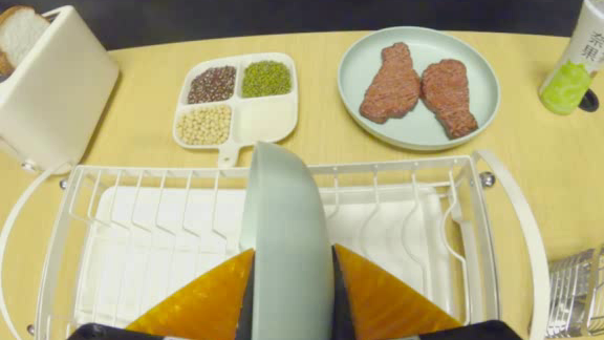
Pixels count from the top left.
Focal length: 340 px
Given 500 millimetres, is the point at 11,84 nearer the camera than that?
yes

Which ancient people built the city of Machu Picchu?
Machu Picchu was built by the Inca.

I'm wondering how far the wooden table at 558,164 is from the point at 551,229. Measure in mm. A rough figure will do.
Looks like 98 millimetres.

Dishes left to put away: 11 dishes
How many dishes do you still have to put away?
11 dishes

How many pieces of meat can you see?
Two

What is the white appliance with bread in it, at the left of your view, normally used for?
It is used for toasting slices of bread.

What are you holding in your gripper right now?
A pale green dish

